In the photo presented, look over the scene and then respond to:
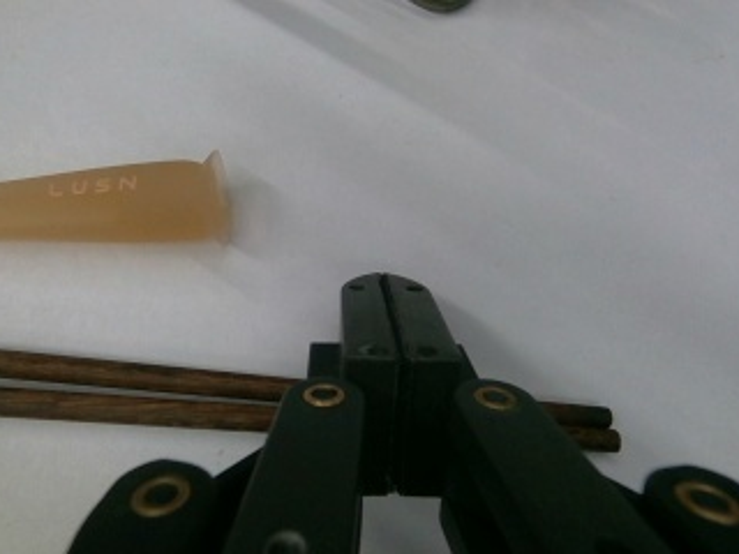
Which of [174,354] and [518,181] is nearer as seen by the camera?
[174,354]

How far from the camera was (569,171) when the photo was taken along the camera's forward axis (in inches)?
5.30

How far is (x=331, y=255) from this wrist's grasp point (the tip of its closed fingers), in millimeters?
17

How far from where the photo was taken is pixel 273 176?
4.95 inches

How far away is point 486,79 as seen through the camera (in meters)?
0.141

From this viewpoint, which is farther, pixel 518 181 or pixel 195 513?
pixel 518 181

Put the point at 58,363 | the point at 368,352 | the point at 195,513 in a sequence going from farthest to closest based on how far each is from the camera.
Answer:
the point at 58,363
the point at 368,352
the point at 195,513

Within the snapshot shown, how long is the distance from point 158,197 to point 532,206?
0.090 m

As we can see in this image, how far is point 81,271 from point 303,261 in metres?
0.052

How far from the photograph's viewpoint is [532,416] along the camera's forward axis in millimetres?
67

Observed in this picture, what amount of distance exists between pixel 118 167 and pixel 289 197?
4.0cm

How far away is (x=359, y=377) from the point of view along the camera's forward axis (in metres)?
0.074

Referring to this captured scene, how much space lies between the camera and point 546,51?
5.75 inches

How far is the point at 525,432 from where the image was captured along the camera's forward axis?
0.064 metres

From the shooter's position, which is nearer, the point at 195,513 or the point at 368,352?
the point at 195,513

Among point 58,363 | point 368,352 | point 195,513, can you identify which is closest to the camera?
point 195,513

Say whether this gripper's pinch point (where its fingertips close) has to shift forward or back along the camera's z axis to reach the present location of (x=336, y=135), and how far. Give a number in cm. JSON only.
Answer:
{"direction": "forward", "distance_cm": 1.8}

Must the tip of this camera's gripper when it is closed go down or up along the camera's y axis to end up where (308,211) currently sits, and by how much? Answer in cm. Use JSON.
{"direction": "up", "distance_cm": 2.3}

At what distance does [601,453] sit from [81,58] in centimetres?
16.3

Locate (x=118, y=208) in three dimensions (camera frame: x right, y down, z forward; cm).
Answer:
(-5.3, -1.4, 10.2)

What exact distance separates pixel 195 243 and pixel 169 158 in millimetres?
25

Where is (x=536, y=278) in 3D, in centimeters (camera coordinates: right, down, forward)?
(4.0, 0.0, 12.5)

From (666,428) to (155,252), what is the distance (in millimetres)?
124

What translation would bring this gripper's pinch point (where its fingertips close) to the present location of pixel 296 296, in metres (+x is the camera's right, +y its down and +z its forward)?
(-0.017, -0.002, 0.004)

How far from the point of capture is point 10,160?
0.117 meters

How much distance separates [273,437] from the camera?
6.0 cm

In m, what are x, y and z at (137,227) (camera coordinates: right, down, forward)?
(-0.050, -0.011, 0.105)
